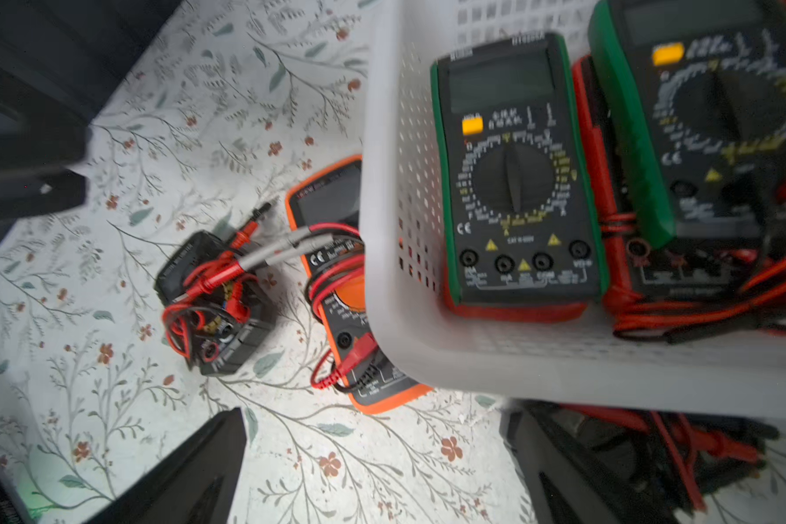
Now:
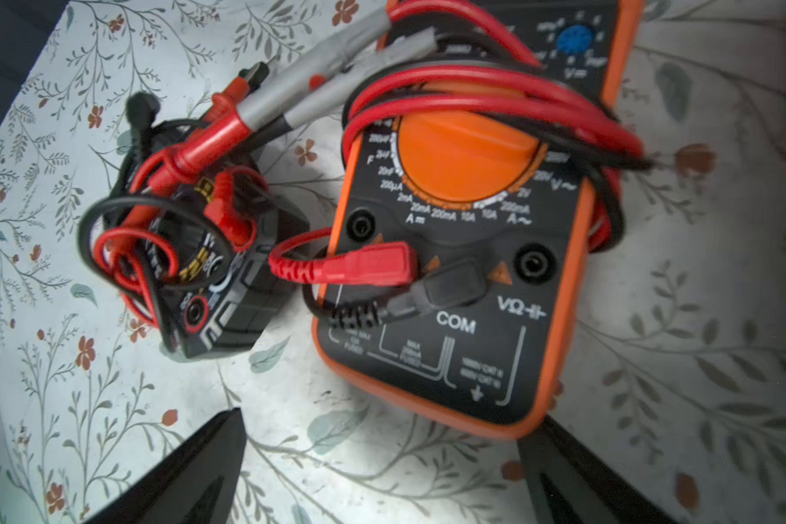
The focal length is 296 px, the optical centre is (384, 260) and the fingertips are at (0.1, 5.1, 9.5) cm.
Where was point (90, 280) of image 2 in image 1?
[109, 307]
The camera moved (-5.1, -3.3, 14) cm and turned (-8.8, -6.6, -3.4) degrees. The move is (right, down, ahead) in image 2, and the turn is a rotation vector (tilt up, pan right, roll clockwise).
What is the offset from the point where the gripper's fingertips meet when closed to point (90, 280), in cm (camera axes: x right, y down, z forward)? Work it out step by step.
Match in image 1: (109, 307)
Lens distortion: small
Without the rotation = (109, 307) rotated by (8.8, 6.6, 3.4) degrees = (168, 245)
Disparity in x = 168 − 90 = 78 px
Pixels from centre = 168 − 384 = -216 px
Depth = (focal length × move right − pixels from centre × move ahead) ÷ disparity = (296 × (-5.1) − (-216) × 14) ÷ 78 = (-1509.6 − (-3024)) ÷ 78 = 1514.4 ÷ 78 = 19.4 cm
Right of the camera = (x − centre x) × depth ÷ focal length = (90 − 384) × 19.4 ÷ 296 = -19.3 cm
Down from the camera = (y − centre y) × depth ÷ focal length = (280 − 260) × 19.4 ÷ 296 = 1.3 cm
From the fingertips = (right, down, depth) − fingertips = (-19.3, 1.3, 19.4) − (0.1, 5.1, 9.5) = (-19.4, -3.8, 9.9) cm
Between the fingers? no
